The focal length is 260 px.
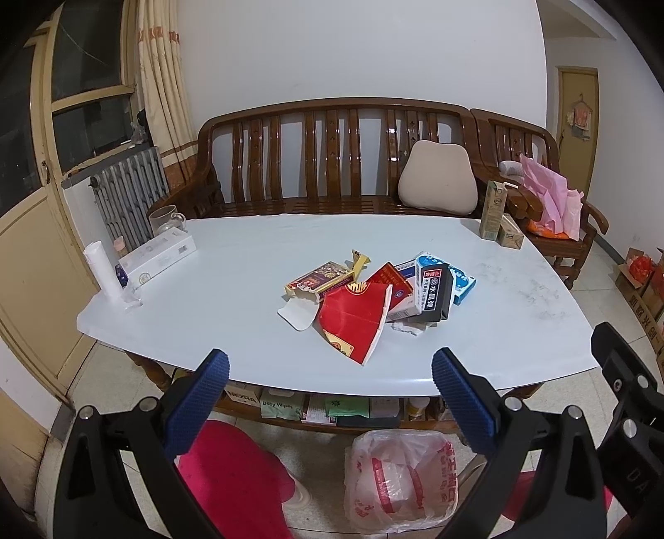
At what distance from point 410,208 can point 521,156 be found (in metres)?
0.693

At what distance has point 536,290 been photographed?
0.360m

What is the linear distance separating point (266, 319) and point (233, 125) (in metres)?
1.451

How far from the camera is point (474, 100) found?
1.058 meters

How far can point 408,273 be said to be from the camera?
34.3 cm

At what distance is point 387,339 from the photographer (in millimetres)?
323

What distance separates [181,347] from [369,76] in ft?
5.007

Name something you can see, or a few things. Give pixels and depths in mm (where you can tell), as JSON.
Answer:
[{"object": "grey radiator", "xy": [125, 191], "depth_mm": 887}, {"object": "slatted dark wooden sofa", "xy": [332, 141], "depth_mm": 1281}, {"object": "dark window", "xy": [87, 62]}]

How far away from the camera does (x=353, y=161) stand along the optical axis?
4.267ft

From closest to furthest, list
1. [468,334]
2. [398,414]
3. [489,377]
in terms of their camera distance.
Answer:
[489,377], [468,334], [398,414]

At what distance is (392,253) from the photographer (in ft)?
1.584

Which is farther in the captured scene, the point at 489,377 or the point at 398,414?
the point at 398,414

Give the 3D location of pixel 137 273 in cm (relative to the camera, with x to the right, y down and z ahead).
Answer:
(-41.5, -1.2, 43.4)

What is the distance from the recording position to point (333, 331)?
31.8 centimetres

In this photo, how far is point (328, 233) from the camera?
56.6 cm

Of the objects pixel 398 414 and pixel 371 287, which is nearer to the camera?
pixel 371 287

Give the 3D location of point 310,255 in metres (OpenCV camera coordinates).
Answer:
(-0.038, -0.046, 0.496)

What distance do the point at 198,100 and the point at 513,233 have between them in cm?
179.9
